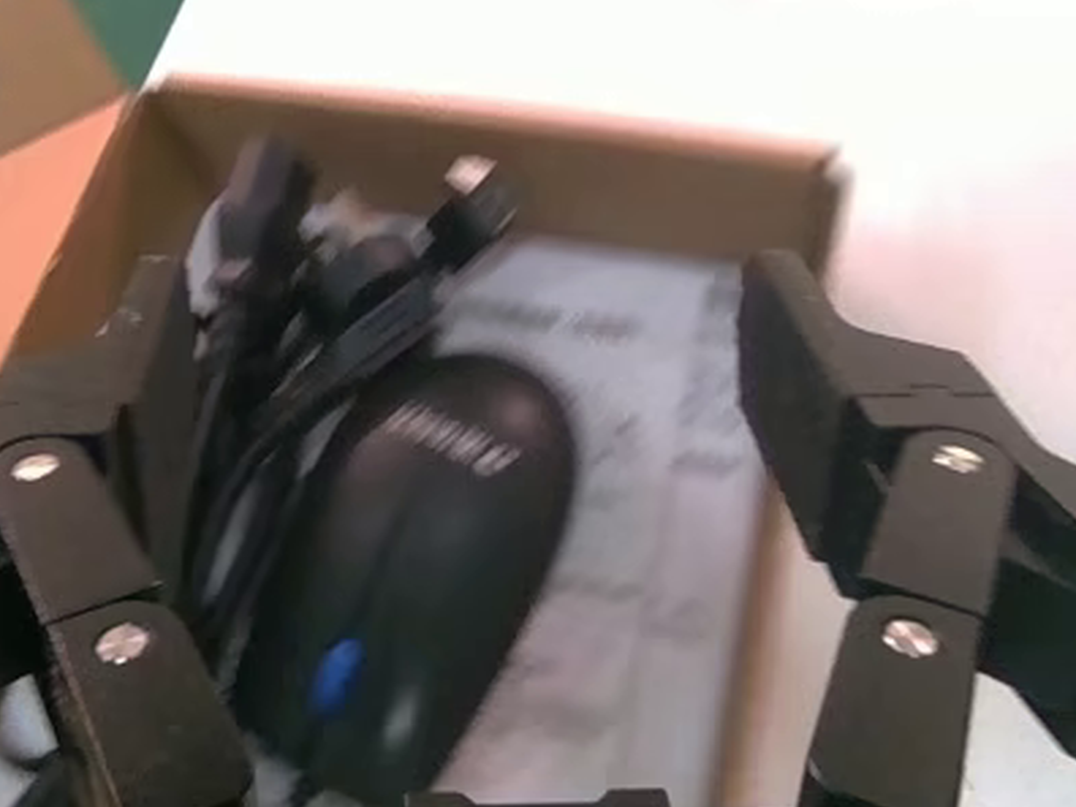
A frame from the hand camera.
Suppose the robot wants the box at x=39, y=172 to leave its view as fast as possible. Should it rotate the camera left or right? -> right
To slide the box at x=39, y=172 to the horizontal centre of the photo, which way should it move, right or left? -> right
